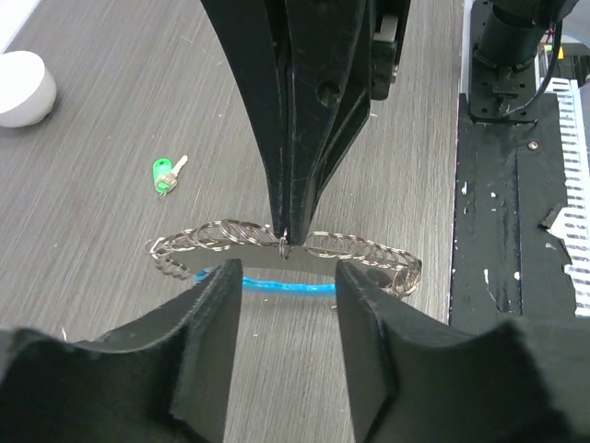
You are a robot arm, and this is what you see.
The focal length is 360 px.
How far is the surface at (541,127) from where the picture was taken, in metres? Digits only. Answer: 0.391
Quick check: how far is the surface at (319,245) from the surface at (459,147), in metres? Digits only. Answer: 0.278
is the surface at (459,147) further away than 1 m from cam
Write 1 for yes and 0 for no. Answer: 0
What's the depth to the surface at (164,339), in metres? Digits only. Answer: 0.068
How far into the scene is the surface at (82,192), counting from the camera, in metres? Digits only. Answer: 0.442
